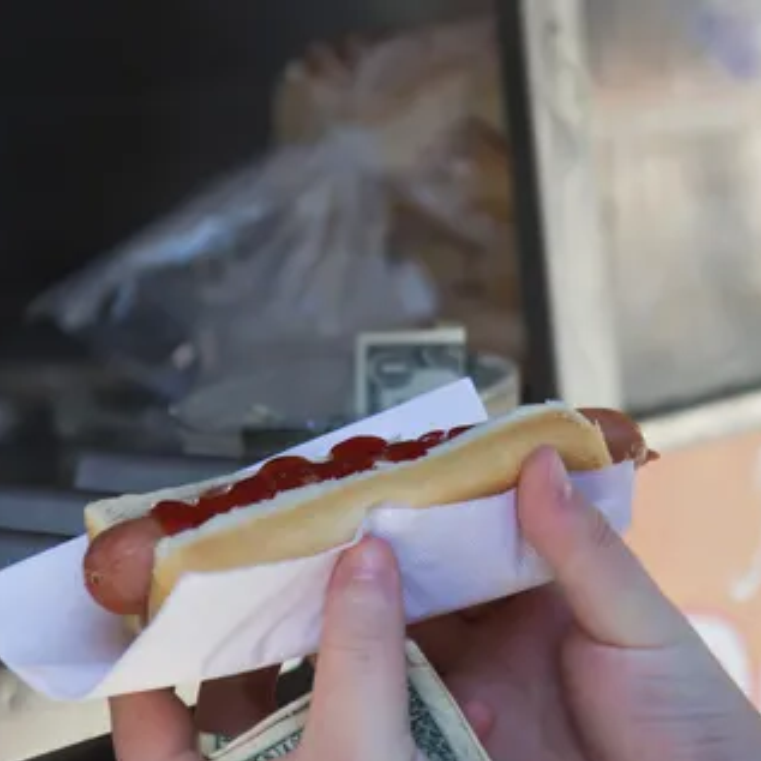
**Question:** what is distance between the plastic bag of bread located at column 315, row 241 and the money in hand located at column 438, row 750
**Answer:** 20.2 inches

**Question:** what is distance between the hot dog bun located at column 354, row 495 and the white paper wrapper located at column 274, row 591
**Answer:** 1.7 inches

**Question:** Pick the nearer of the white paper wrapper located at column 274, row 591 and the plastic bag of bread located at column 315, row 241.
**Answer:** the white paper wrapper

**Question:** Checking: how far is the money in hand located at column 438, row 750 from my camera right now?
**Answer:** 29.2 inches

